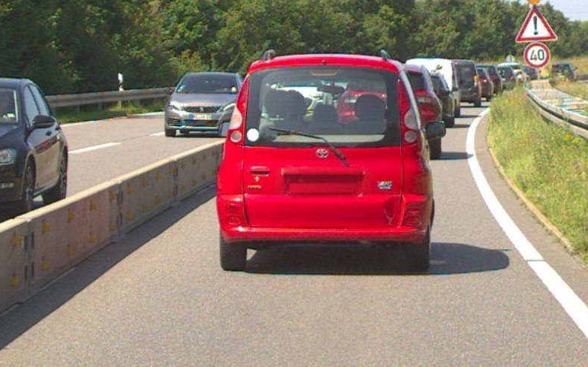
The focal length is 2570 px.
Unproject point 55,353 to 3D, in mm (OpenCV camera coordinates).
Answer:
(-1288, 909, 13960)

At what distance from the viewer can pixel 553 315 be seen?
1616 cm

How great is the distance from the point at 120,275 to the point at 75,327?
384cm

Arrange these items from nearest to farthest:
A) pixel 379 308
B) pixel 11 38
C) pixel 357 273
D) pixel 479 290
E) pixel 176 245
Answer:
pixel 379 308 < pixel 479 290 < pixel 357 273 < pixel 176 245 < pixel 11 38

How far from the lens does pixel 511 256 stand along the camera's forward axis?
2130 centimetres

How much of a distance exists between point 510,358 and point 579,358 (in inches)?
14.8

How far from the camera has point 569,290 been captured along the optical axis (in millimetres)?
18053

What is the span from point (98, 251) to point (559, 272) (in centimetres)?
348

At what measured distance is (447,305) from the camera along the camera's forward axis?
17.0 m

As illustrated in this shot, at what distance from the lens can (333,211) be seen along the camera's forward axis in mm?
18821

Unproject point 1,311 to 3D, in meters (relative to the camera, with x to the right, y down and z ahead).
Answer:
(-1.68, 0.72, 14.82)

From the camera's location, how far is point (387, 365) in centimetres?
1341

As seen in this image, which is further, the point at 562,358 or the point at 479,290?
the point at 479,290

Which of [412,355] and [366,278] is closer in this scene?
[412,355]

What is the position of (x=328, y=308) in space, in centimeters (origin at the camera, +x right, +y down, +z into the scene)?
(22, 80, 1663)

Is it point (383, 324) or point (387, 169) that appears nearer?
point (383, 324)

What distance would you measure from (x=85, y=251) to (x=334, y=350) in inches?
209

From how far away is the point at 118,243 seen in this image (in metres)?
21.0

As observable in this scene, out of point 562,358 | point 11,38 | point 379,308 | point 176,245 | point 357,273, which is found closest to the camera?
point 562,358

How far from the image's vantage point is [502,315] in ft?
53.1

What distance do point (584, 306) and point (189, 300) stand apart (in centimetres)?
262

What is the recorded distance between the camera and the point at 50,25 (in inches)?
3028

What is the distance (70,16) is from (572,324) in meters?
63.1
